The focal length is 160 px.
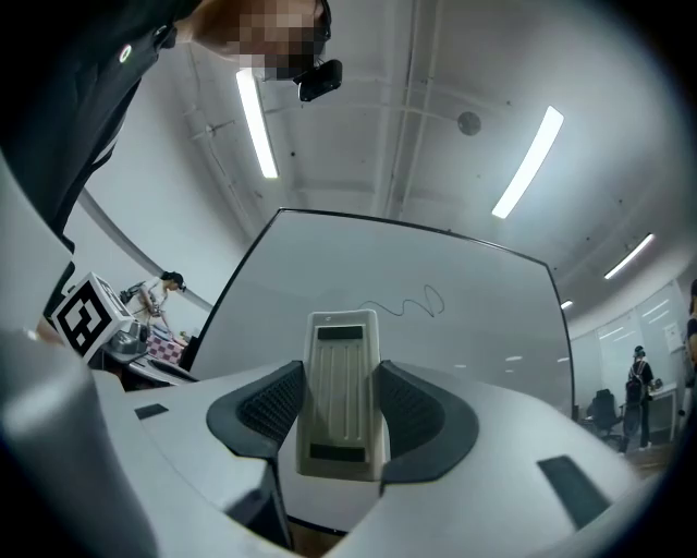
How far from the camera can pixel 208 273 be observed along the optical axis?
7.749 ft

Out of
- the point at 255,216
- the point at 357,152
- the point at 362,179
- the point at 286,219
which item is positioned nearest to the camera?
the point at 286,219

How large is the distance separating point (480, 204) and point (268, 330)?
117.57 inches

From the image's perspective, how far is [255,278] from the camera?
460mm

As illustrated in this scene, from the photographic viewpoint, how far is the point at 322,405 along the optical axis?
0.090 m

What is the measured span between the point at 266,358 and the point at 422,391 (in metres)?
0.380

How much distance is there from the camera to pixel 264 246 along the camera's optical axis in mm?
528

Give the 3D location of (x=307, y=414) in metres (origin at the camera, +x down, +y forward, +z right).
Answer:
(0.090, 0.088, -0.026)

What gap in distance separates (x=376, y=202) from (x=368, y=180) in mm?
329

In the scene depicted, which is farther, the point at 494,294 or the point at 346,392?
the point at 494,294

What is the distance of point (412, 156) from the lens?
1.592 meters

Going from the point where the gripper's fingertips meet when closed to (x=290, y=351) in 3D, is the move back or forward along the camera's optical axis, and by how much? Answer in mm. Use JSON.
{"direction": "forward", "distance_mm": 244}

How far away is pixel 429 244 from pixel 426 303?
0.218 metres

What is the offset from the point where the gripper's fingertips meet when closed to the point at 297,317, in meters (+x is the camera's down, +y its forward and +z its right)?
(0.047, 0.288, -0.118)

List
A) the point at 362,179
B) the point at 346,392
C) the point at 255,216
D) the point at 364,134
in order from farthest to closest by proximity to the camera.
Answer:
the point at 255,216 > the point at 362,179 > the point at 364,134 > the point at 346,392

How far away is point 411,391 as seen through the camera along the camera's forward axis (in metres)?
0.073

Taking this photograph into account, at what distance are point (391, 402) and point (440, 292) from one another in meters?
0.404

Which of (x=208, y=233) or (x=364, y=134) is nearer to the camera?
(x=364, y=134)

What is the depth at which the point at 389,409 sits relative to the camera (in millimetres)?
85

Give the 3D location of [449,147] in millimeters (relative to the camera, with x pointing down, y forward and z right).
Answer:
(-1582, 1495, 1233)

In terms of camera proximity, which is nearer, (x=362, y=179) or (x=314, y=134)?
(x=314, y=134)

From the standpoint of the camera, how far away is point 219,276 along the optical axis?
258.3 cm

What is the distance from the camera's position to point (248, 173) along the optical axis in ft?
6.726

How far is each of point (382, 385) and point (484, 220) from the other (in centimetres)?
316.3

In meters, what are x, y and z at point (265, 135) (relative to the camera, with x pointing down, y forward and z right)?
(-1.400, 1.214, -0.813)

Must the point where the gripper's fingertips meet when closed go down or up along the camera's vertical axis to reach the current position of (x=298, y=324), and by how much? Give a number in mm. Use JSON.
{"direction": "down", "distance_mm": 61}

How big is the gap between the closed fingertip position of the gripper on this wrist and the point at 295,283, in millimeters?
368
